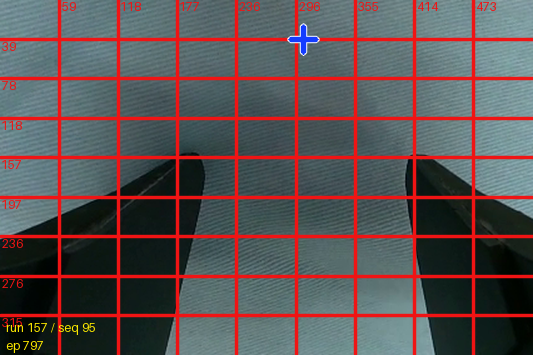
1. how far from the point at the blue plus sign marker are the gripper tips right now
0.038 m.
